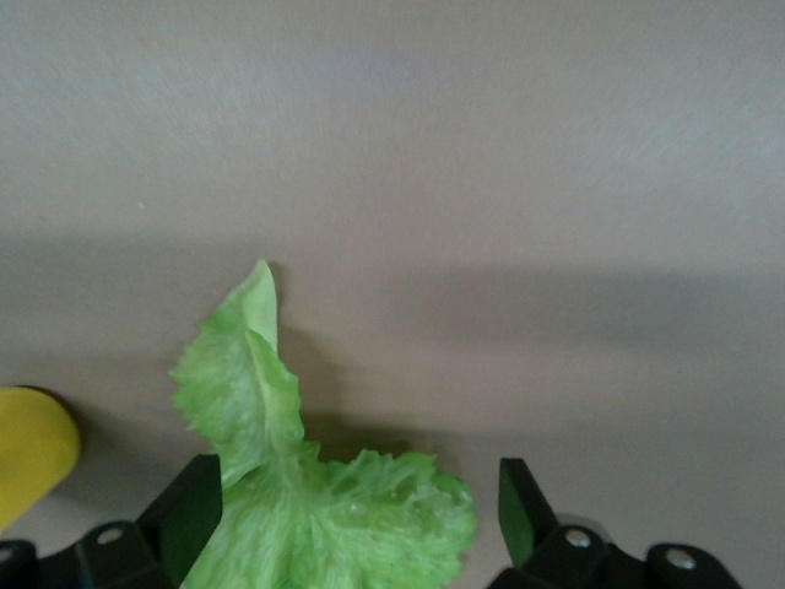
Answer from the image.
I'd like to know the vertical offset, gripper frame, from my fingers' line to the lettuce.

1.4 in down

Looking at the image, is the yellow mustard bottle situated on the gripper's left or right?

Left

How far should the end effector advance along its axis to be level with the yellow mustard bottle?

0.5 in

